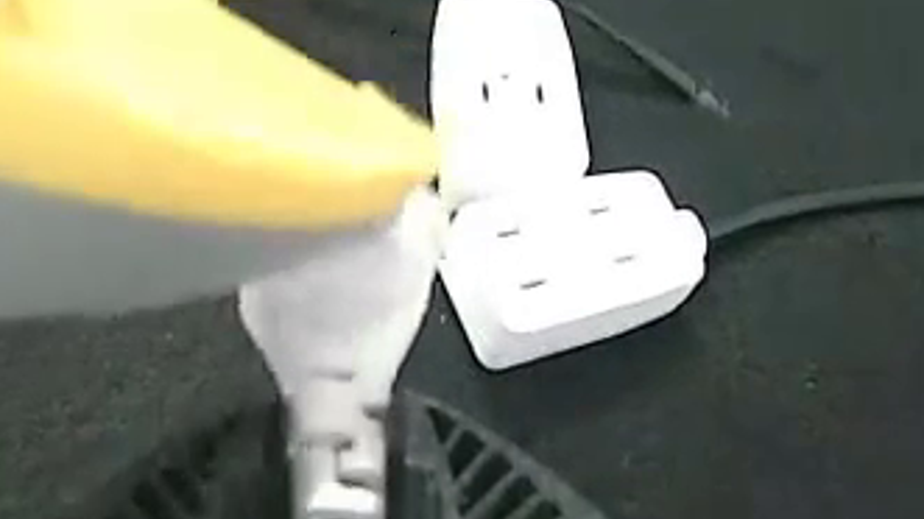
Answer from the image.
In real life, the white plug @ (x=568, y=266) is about 2 inches long.
